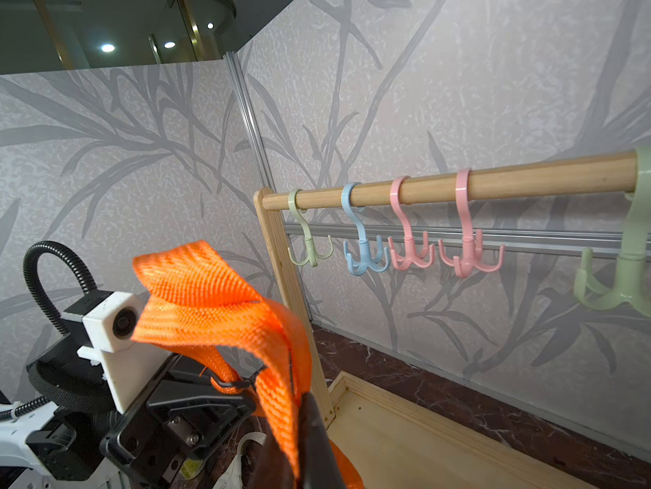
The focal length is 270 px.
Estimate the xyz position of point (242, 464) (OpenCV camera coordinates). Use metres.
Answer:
(-0.206, 0.501, 0.647)

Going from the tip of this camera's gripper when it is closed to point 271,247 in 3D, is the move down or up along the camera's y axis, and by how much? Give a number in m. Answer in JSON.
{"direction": "up", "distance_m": 0.045}

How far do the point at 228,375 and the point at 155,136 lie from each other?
29.88 inches

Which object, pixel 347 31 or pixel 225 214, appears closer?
pixel 347 31

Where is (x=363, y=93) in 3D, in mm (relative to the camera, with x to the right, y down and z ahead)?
(82, -324, 647)

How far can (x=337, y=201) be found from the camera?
0.41m

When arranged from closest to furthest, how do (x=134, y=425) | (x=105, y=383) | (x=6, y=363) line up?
(x=134, y=425) → (x=105, y=383) → (x=6, y=363)

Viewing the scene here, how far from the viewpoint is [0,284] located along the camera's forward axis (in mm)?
517

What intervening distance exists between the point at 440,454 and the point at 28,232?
100.8cm

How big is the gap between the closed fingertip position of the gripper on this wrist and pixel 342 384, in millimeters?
749

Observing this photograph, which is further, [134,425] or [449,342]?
[449,342]

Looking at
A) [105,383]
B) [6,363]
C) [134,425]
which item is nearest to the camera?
[134,425]

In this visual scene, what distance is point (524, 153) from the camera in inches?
20.41

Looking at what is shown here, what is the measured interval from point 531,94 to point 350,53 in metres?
0.35

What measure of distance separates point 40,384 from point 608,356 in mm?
840

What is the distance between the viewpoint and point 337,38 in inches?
24.74

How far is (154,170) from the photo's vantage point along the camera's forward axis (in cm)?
71.3

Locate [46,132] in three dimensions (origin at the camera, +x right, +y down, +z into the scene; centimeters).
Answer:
(-63.4, -23.8, 55.1)

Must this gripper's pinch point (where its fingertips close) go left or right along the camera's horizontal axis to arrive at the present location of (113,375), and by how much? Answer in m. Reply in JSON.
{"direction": "left", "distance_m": 0.144}

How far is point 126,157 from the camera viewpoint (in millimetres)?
664

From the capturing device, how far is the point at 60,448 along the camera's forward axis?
0.23 meters

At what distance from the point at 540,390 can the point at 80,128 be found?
1200 millimetres

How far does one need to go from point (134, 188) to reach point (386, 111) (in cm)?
66.3

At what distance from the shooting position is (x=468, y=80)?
0.52 m

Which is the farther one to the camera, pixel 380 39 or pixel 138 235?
pixel 138 235

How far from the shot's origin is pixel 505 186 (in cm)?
28.2

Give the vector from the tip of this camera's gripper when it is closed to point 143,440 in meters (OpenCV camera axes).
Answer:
(-0.118, 0.078, 0.085)
